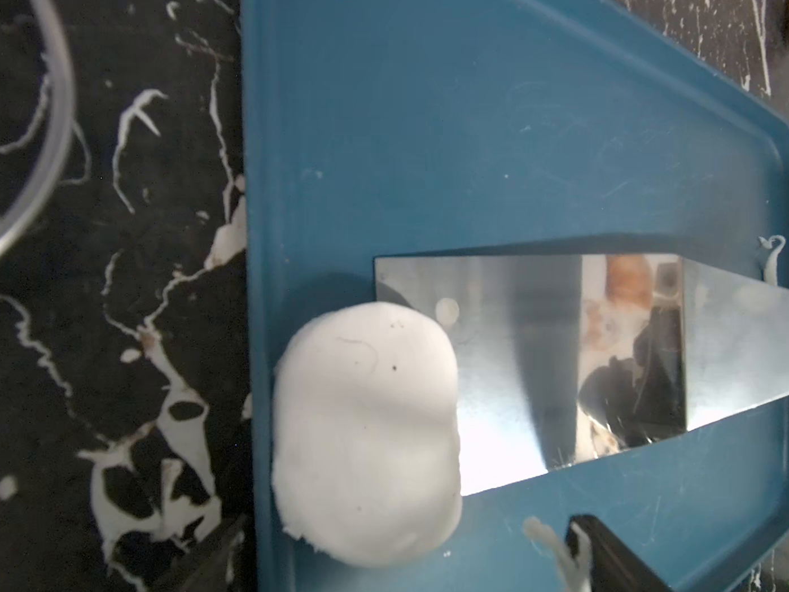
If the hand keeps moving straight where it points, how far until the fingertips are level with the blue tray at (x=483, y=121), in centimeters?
8.4 centimetres
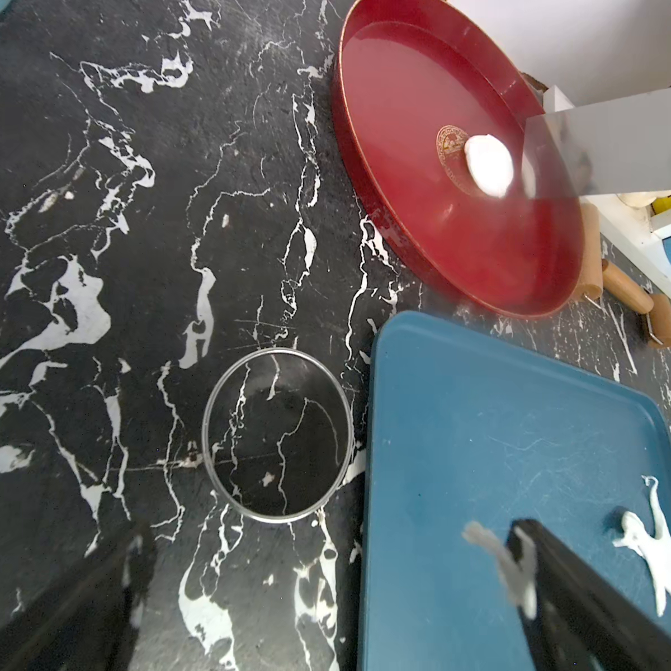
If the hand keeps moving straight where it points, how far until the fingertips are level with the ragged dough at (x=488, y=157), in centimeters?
33.6 centimetres
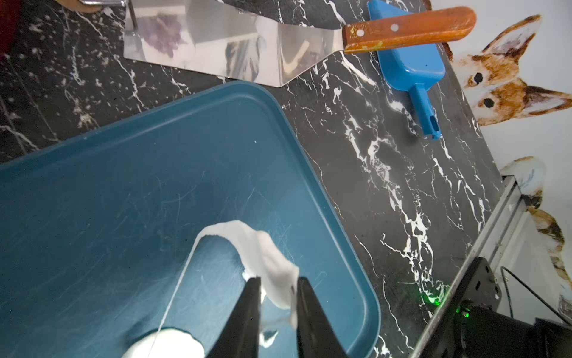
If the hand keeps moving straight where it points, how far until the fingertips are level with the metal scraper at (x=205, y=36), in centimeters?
14.9 centimetres
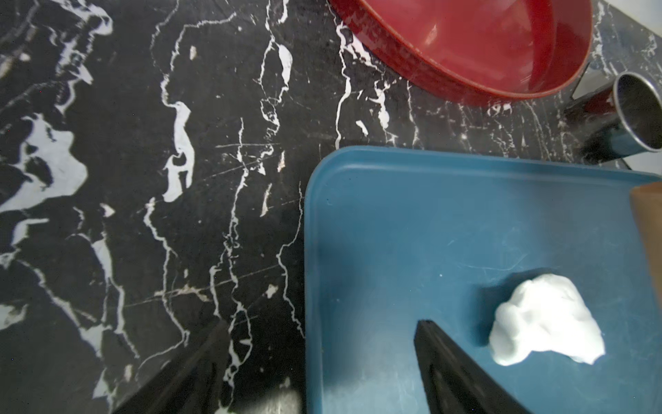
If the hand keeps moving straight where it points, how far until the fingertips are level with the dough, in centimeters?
3.3 centimetres
